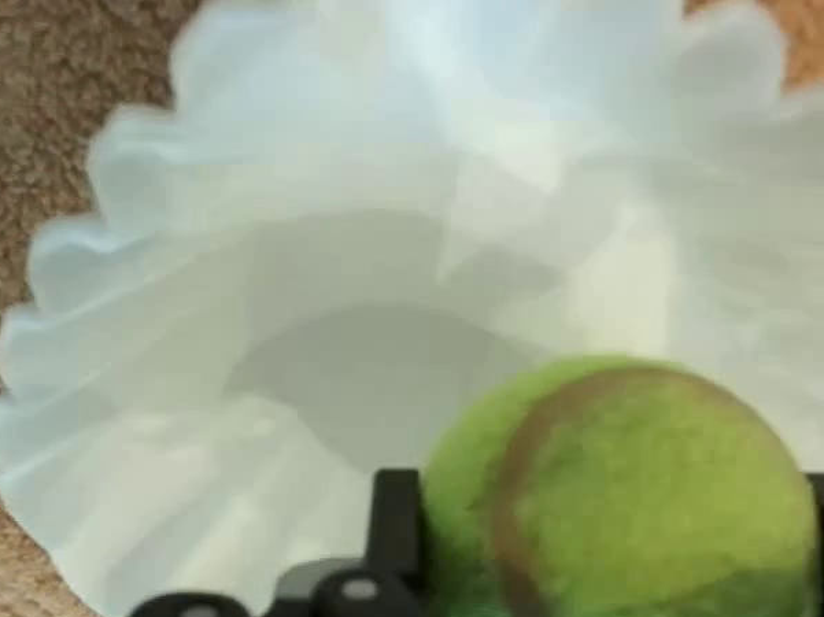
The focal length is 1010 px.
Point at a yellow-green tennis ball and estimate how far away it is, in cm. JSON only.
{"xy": [639, 539], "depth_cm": 13.6}
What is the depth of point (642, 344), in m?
0.196
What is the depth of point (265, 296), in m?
0.187
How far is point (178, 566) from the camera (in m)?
0.192
